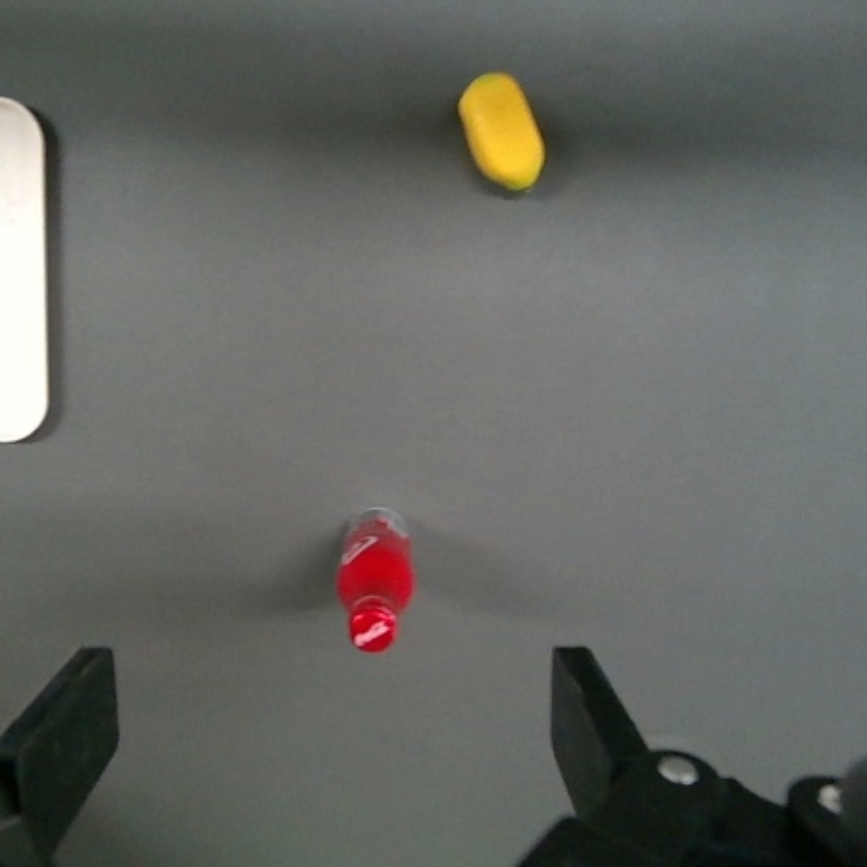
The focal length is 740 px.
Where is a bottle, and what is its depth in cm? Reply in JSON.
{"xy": [373, 573], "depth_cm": 46.8}
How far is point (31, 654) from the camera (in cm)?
61.8
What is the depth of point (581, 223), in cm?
58.1
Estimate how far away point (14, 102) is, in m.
0.573
